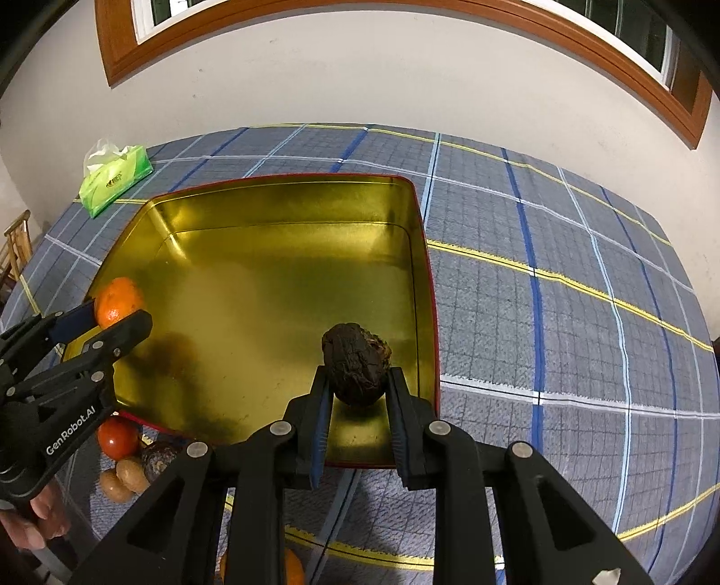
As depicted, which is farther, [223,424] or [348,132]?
[348,132]

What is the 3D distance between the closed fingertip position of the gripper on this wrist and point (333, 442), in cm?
4.1

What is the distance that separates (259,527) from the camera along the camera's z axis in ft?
0.139

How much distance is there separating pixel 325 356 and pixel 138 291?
0.134m

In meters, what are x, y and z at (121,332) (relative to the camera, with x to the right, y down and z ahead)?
(-0.132, 0.015, 0.111)

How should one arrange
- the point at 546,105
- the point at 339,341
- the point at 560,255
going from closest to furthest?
the point at 339,341 < the point at 560,255 < the point at 546,105

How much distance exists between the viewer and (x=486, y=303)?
0.186 meters

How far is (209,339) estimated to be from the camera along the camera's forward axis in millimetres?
168

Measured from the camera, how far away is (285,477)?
0.211ft

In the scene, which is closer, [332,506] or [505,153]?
[332,506]

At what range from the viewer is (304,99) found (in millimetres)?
436

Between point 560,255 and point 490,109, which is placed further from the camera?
point 490,109

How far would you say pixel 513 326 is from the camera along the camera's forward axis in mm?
175

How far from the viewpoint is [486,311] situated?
18.2cm

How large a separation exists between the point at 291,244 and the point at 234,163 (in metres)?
0.201

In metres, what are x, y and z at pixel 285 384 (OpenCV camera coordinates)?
(-0.043, 0.046, 0.154)

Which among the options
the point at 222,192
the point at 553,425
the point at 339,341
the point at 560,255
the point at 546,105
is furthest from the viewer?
the point at 546,105

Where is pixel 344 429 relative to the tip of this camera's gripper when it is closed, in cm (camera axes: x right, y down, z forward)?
(-0.9, 3.1, 1.1)

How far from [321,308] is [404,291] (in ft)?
0.190

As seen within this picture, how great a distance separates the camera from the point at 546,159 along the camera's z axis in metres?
0.417

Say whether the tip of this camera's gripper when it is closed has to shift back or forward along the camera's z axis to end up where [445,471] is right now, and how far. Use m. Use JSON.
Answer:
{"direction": "back", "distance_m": 0.068}

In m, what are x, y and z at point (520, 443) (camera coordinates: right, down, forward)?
(0.049, 0.042, 0.066)

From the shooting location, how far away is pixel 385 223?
21.2cm

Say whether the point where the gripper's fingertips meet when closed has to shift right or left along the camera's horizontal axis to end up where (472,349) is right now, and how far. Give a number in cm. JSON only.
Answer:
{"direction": "right", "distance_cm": 7.2}

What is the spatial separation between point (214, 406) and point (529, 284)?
24.5 centimetres

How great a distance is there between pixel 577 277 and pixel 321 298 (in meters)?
0.233

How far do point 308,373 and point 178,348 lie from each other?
9.7cm
